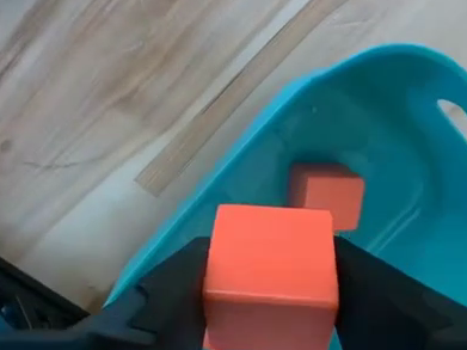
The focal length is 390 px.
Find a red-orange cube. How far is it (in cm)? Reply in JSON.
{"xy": [270, 274], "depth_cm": 8.9}
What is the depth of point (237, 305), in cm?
8.6
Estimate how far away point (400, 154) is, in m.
0.225
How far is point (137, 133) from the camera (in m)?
0.203
